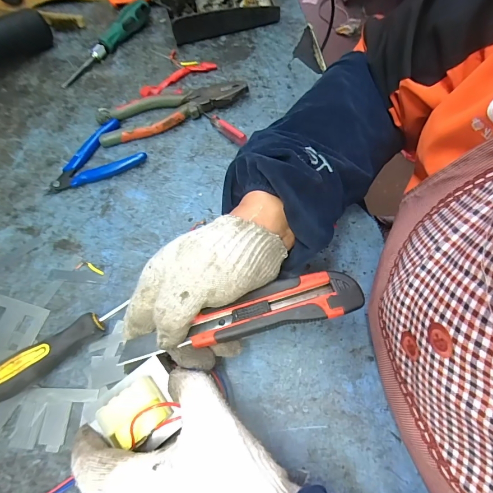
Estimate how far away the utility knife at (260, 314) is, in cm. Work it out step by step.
Edges: (188, 332), (363, 292)
Real size across the line of sight ≈ 14.8 cm
Apparent size = √((363 − 188)² + (332 − 292)²) = 180 px
Focal length ≈ 320 px
Depth = focal length × real size / apparent size = 320 × 14.8 / 180 = 26.3 cm
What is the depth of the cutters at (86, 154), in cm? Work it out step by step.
Edges: (52, 182), (117, 128)
Real size across the line of sight ≈ 10.5 cm
Apparent size = √((117 − 52)² + (182 − 128)²) = 85 px
Depth = focal length × real size / apparent size = 320 × 10.5 / 85 = 39.5 cm
